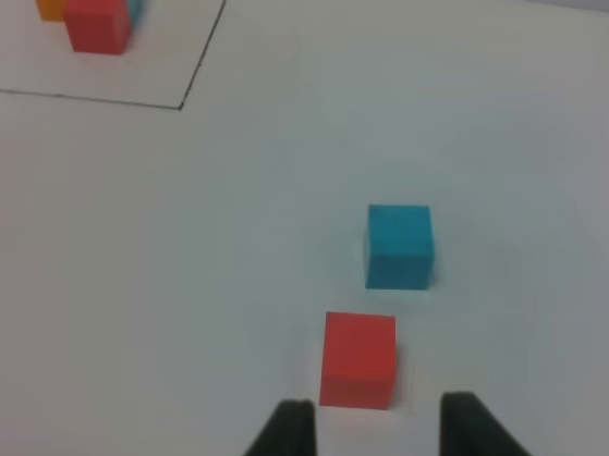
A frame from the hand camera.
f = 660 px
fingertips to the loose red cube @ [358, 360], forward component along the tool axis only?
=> 21.4 cm
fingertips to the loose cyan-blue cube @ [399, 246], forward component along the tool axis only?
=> 28.2 cm
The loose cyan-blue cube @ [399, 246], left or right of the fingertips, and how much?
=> right 3.7 cm
